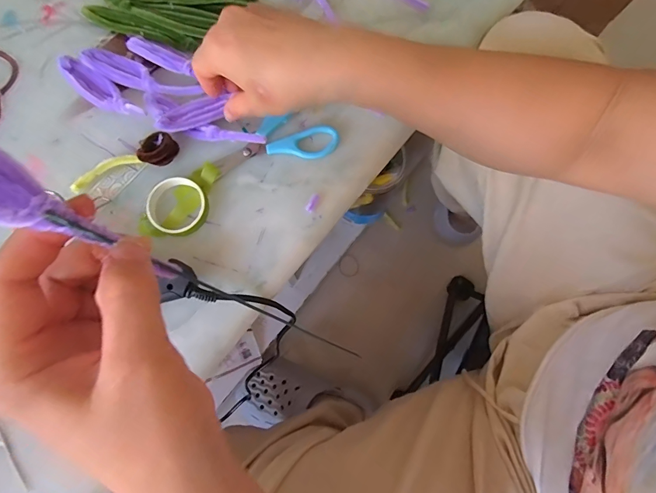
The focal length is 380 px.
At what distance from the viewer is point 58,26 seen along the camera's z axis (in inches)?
14.59

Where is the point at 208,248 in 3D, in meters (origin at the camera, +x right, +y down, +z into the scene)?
(-0.103, 0.002, 0.323)

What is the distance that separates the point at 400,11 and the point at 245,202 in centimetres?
24.6

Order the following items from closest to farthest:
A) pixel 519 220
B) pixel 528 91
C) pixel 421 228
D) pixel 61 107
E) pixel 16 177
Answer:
pixel 16 177, pixel 528 91, pixel 61 107, pixel 519 220, pixel 421 228

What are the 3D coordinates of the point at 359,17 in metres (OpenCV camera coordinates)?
(0.032, -0.228, 0.375)

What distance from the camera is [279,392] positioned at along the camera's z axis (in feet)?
2.101

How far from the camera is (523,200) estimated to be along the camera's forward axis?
1.341 feet

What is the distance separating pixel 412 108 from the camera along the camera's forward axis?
0.867 ft

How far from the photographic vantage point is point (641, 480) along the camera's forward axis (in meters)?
0.192

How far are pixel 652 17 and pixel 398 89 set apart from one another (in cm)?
137.4

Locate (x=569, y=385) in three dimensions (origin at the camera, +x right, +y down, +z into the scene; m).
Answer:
(0.230, 0.133, 0.359)

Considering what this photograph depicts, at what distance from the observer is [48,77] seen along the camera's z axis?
357mm

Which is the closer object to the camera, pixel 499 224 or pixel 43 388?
pixel 43 388

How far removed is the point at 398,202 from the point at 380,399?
1.313 ft

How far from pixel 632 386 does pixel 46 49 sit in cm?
56.5

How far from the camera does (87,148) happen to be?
13.40 inches

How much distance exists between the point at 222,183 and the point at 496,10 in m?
0.319

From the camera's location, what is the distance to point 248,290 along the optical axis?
0.312 meters

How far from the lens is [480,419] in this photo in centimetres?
39.8

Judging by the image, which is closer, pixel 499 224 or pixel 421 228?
pixel 499 224

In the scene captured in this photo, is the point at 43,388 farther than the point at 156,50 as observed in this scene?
No

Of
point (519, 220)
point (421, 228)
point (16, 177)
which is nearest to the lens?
point (16, 177)

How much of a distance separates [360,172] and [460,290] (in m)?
0.492
